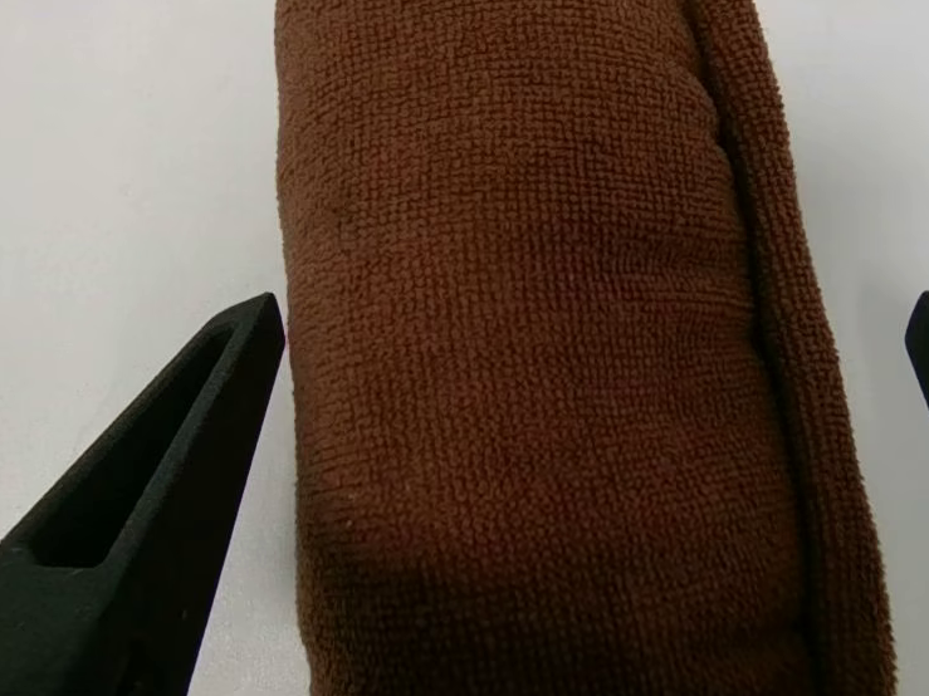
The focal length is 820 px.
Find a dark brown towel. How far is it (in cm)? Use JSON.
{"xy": [591, 577], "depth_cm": 9.1}
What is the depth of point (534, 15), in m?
0.11
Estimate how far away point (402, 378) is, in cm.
9.8
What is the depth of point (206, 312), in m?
0.15
